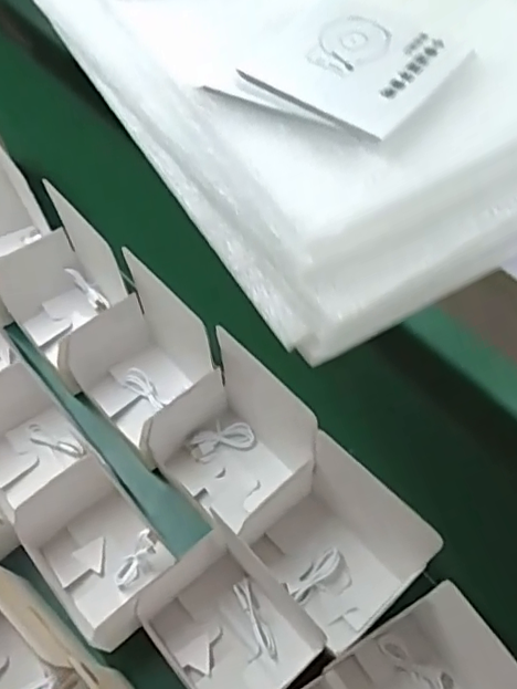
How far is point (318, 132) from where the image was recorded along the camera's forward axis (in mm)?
284

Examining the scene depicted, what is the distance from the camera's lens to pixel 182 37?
326 mm

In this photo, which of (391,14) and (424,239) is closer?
(424,239)

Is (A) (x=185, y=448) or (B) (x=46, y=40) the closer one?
(A) (x=185, y=448)

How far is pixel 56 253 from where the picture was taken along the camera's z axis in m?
0.822

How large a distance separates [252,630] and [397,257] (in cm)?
49.8

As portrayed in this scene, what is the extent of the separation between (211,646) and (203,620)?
0.027m

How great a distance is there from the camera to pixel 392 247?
0.902 ft

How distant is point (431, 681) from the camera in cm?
62.2

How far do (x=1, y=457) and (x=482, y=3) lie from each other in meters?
0.677

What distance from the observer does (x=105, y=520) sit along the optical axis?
706 mm

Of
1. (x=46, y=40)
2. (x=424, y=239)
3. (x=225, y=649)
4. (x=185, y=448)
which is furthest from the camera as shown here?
(x=46, y=40)

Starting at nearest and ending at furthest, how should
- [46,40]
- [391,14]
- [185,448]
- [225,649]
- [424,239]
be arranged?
[424,239]
[391,14]
[225,649]
[185,448]
[46,40]

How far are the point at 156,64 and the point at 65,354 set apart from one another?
17.92 inches

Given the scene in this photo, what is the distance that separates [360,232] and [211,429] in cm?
52.4

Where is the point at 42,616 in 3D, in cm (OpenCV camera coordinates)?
(-21.8, 27.4, 61.8)

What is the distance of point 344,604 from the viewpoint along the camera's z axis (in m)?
0.660

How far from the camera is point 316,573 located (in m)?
0.666

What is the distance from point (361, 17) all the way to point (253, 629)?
0.559 meters

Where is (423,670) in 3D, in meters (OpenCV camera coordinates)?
(0.166, 0.328, 0.627)

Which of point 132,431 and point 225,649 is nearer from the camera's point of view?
point 225,649

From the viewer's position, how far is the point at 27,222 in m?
0.927

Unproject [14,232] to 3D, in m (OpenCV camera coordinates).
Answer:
(-0.358, -0.163, 0.929)
